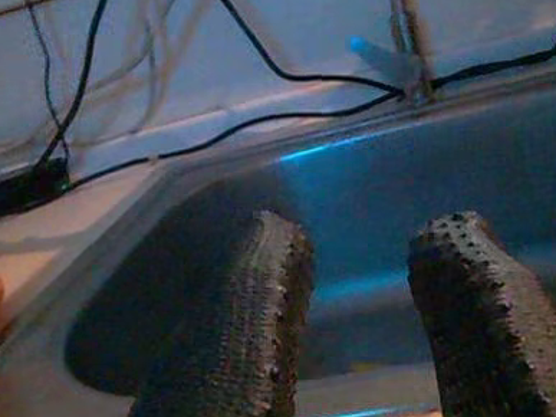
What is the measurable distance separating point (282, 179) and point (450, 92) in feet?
0.601

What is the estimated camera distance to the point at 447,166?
50.8cm

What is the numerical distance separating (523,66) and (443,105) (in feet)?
0.348

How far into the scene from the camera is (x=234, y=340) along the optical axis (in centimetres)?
6.9

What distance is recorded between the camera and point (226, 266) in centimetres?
8.5

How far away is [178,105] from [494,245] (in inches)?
22.40

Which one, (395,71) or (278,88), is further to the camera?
(278,88)

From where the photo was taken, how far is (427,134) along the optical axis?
0.506 metres

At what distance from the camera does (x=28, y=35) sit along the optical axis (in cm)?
60.5

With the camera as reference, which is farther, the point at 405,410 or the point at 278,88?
the point at 278,88

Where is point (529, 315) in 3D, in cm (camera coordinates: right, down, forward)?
(3.1, 1.3, 6.9)

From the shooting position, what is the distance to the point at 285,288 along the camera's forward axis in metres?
0.079

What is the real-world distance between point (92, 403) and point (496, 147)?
1.272ft

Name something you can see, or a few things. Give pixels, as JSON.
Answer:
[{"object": "bare basin", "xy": [436, 180]}]

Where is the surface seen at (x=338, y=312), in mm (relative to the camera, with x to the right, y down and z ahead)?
(56, 96, 538)

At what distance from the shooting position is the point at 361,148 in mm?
520

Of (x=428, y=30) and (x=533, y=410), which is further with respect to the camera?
(x=428, y=30)

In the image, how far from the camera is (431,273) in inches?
3.73
